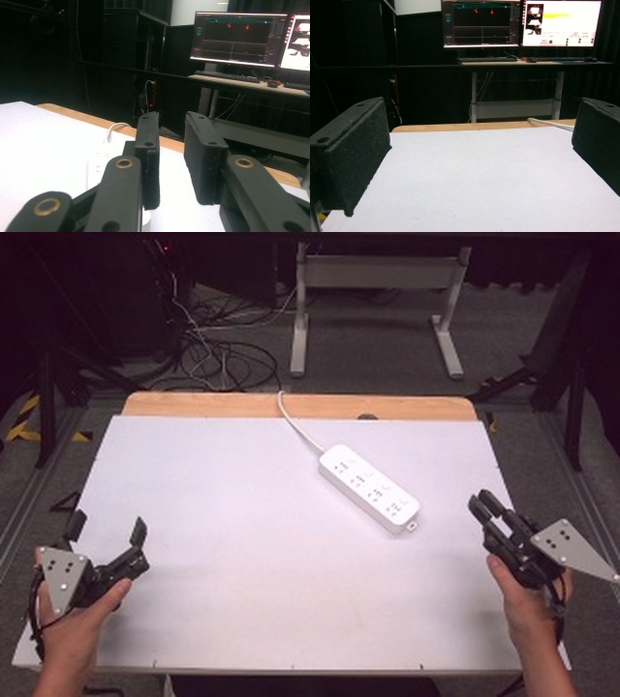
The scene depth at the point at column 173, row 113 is 2.22 m.
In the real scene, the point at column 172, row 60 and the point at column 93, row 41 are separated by 0.90 m, point to point.
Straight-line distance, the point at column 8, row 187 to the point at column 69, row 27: 1.45 m.
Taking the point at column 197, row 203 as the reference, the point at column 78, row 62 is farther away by 1.27 m.
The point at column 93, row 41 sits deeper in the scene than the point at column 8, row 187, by 1.27 m.
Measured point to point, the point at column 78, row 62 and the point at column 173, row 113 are 1.08 m apart.
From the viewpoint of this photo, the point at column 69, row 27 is 1.48 m away.
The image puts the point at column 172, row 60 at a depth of 2.19 m.
